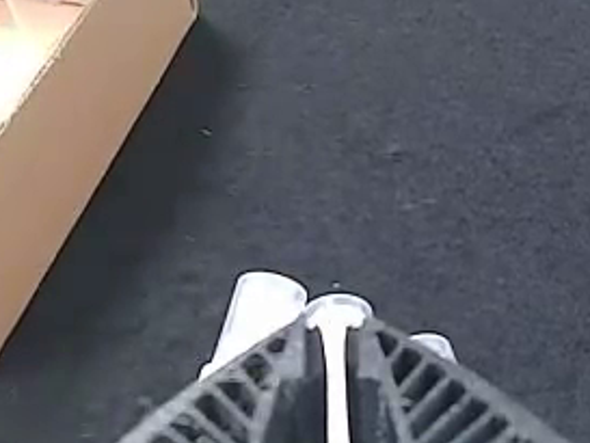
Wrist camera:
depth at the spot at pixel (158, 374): 10 inches
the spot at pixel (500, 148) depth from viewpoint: 11 inches
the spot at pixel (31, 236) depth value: 10 inches
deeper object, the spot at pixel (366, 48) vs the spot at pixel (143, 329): the spot at pixel (366, 48)
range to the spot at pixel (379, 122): 12 inches
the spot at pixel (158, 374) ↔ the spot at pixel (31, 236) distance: 2 inches
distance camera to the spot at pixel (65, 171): 11 inches
